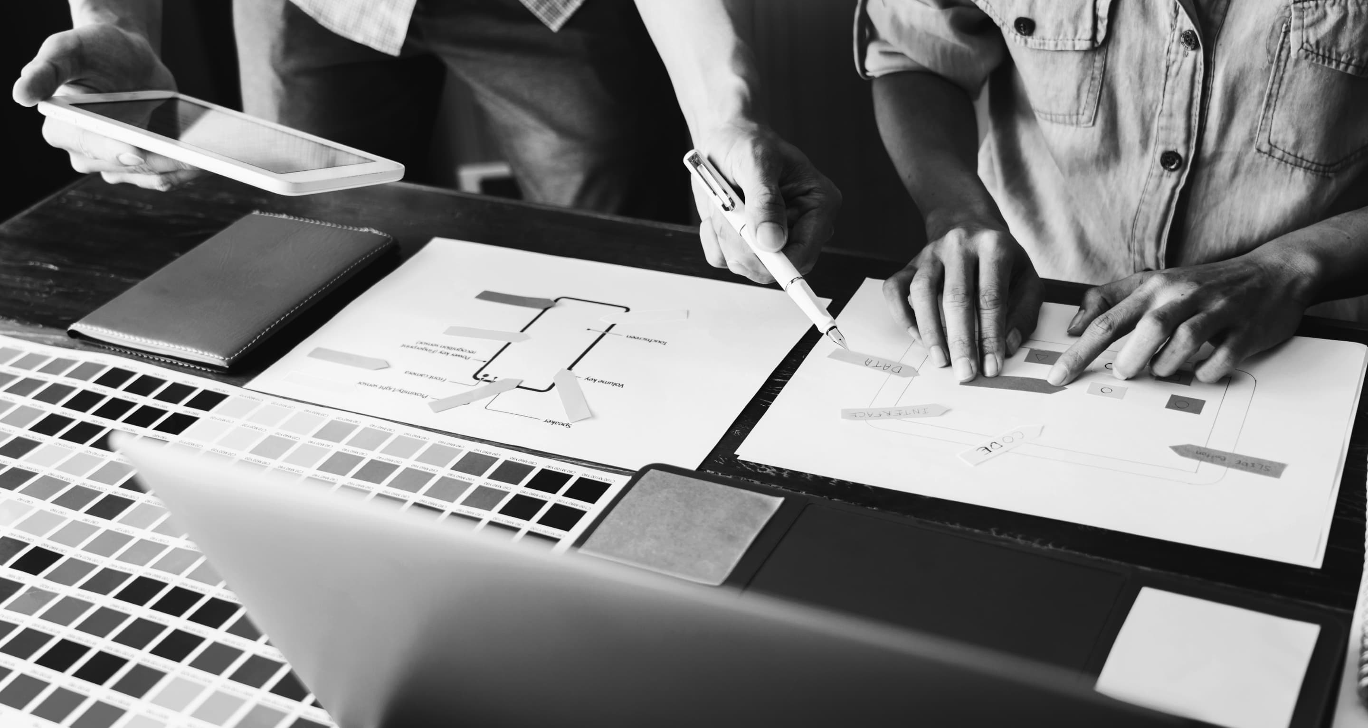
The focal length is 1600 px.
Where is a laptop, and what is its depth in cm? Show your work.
Location: (566, 627)
Opposite edges: (140, 471), (1174, 717)
Span in pixels = sqrt((1174 - 140)^2 + (717 - 471)^2) = 1063 px
Actual span ≈ 34.1 cm
Depth = focal length * actual span / span in pixels = 1600 * 34.1 / 1063 = 51.3 cm
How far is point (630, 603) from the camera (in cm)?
49.3
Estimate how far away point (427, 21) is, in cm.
120.0
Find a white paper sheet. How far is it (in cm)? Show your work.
Location: (572, 333)
Opposite edges: (256, 378), (781, 358)
Span in pixels = sqrt((781 - 256)^2 + (378 - 358)^2) = 525 px
Actual span ≈ 27.6 cm
Depth = focal length * actual span / span in pixels = 1600 * 27.6 / 525 = 84.1 cm
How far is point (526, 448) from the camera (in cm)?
76.5
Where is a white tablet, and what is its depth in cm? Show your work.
Location: (224, 141)
Opposite edges: (39, 103), (400, 176)
Span in pixels = sqrt((400 - 39)^2 + (176 - 103)^2) = 368 px
Actual span ≈ 19.7 cm
Depth = focal length * actual span / span in pixels = 1600 * 19.7 / 368 = 85.7 cm
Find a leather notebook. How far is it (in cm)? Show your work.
Location: (234, 288)
Opposite edges: (73, 335), (384, 234)
Span in pixels = sqrt((384 - 73)^2 + (335 - 234)^2) = 327 px
Actual span ≈ 18.5 cm
Depth = focal length * actual span / span in pixels = 1600 * 18.5 / 327 = 90.5 cm
